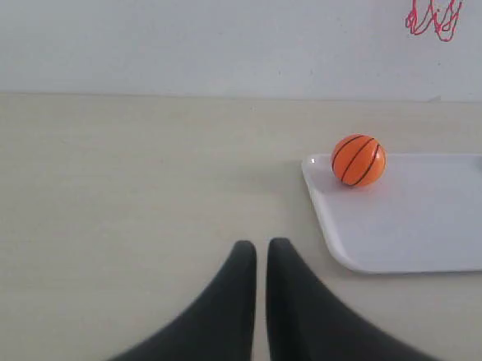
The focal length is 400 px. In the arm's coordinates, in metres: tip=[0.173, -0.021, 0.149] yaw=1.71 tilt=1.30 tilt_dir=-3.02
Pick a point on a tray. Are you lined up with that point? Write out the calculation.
Tray: pixel (427, 221)
Spot straight below the gripper: below the picture
Offset right in the picture ≈ 0.183 m
Offset up in the picture ≈ 0.237 m
Picture right, in the arm's axes = (cos(yaw), sin(yaw)) = (cos(1.71), sin(1.71)) = (-0.139, 0.990)
Picture up, in the arm's axes = (-sin(yaw), cos(yaw)) = (-0.990, -0.139)
Move = offset right × picture right + offset up × picture up = 0.183 × (-0.139, 0.990) + 0.237 × (-0.990, -0.139) = (-0.260, 0.148) m
Goal = tip + move = (0.173, -0.021) + (-0.260, 0.148) = (-0.087, 0.127) m
Length of the move = √((-0.260)² + 0.148²) = 0.299 m
Lined up (within 0.02 m)? 0.299 ≥ 0.02, so no
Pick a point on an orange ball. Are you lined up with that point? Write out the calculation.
Orange ball: pixel (359, 160)
Spot straight below the gripper: below the picture
Offset right in the picture ≈ 0.112 m
Offset up in the picture ≈ 0.283 m
Picture right, in the arm's axes = (cos(yaw), sin(yaw)) = (cos(1.71), sin(1.71)) = (-0.139, 0.990)
Picture up, in the arm's axes = (-sin(yaw), cos(yaw)) = (-0.990, -0.139)
Move = offset right × picture right + offset up × picture up = 0.112 × (-0.139, 0.990) + 0.283 × (-0.990, -0.139) = (-0.296, 0.072) m
Goal = tip + move = (0.173, -0.021) + (-0.296, 0.072) = (-0.123, 0.051) m
Length of the move = √((-0.296)² + 0.072²) = 0.305 m
Lined up (within 0.02 m)? 0.305 ≥ 0.02, so no
